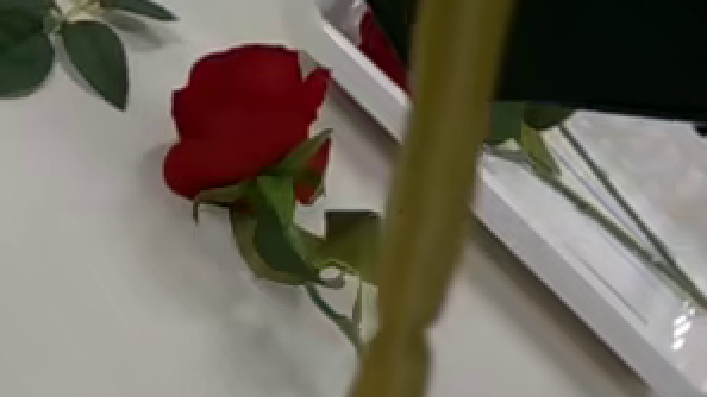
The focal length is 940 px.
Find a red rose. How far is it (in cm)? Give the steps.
Pixel: (241, 112)
Endpoints: (180, 133), (328, 86)
Size in pixels = √((328 - 180)² + (133 - 86)²) = 155 px
Physical size ≈ 7.2 cm
Distance from the camera = focal length · physical size / size in pixels = 940 · 7.2 / 155 = 43.7 cm
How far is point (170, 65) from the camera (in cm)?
52.6
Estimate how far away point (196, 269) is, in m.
0.437
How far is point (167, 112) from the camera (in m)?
0.498
